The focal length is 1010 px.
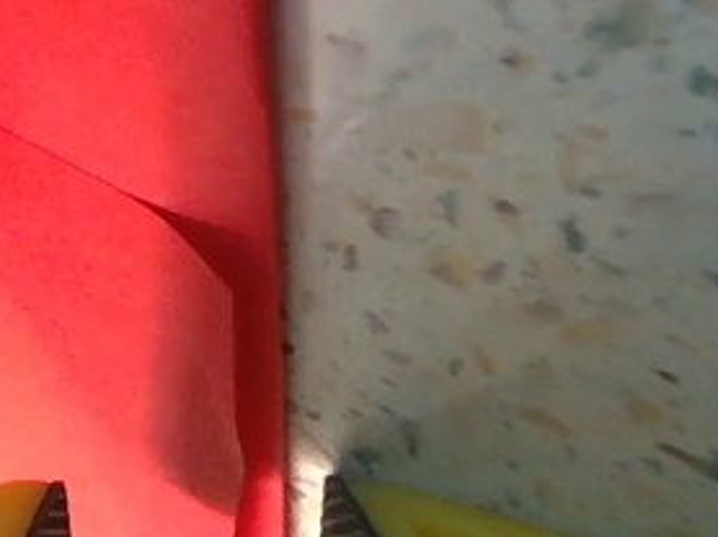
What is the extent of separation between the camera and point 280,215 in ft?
0.278

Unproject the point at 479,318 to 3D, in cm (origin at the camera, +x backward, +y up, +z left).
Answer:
(-7.8, -0.4, -0.9)

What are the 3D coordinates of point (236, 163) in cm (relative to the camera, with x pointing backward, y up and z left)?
(-8.3, 0.9, 1.0)

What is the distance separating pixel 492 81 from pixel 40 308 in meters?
0.062

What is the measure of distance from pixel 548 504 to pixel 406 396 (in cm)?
1.3

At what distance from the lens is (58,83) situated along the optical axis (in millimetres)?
90

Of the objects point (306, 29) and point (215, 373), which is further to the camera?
point (215, 373)

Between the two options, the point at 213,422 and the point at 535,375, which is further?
the point at 213,422

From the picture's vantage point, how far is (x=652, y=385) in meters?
0.073

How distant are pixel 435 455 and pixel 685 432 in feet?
0.070

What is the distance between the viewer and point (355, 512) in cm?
8.4

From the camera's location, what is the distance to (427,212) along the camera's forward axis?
7.7 centimetres

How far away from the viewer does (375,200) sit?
0.258ft

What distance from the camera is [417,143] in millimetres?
74

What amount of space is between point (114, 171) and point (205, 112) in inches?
0.55

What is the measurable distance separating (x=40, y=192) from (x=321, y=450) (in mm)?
37

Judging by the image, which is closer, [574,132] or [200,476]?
[574,132]

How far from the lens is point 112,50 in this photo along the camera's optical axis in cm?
8.5

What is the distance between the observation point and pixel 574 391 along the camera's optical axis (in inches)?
3.03

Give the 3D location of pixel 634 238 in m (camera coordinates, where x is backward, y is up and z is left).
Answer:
(-0.069, 0.002, -0.017)
